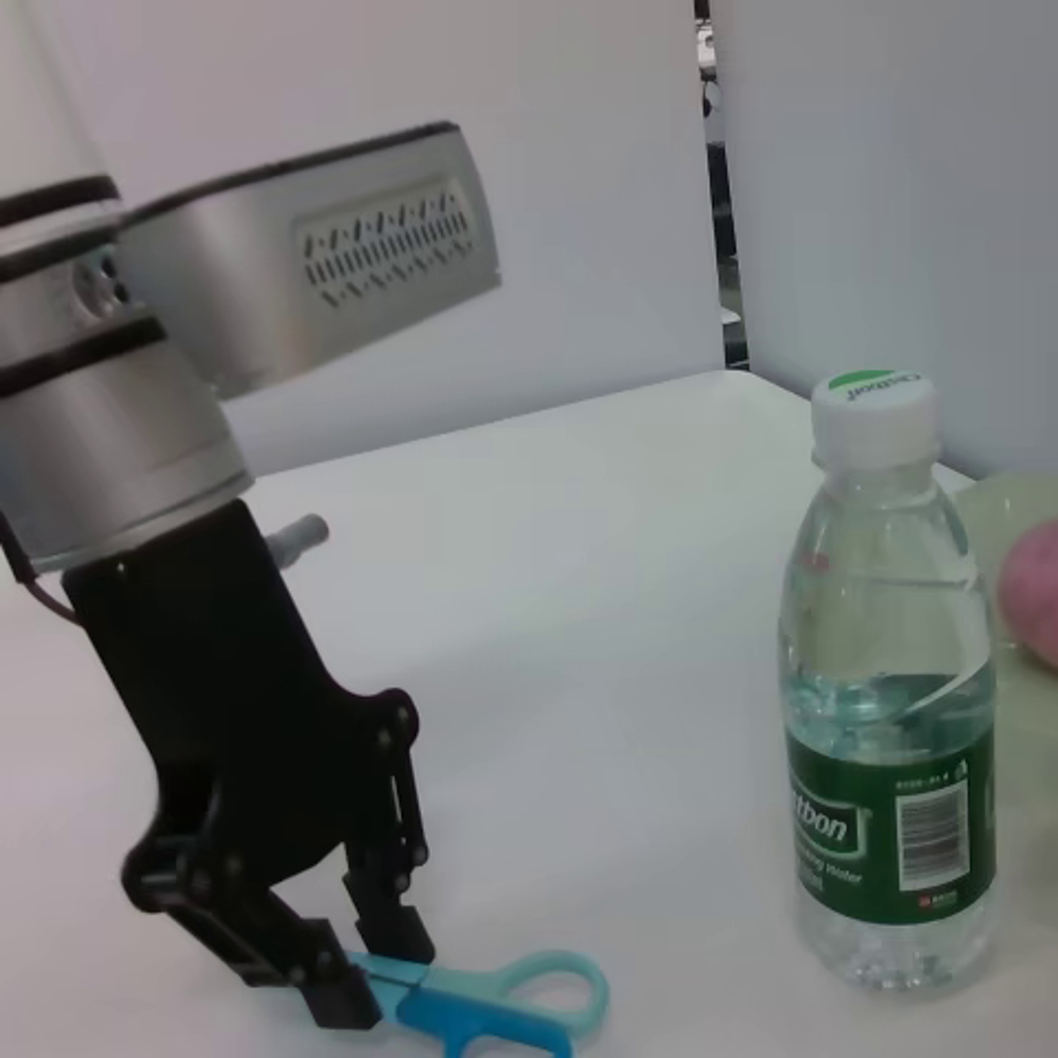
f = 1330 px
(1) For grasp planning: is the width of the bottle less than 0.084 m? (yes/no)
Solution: yes
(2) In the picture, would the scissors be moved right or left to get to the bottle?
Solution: right
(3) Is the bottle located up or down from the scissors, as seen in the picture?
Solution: up
